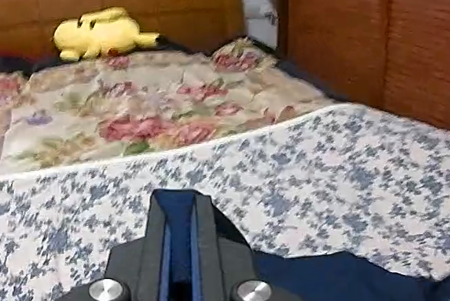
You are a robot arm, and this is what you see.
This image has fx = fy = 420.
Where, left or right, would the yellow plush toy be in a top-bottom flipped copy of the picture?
left

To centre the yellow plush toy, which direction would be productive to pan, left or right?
left

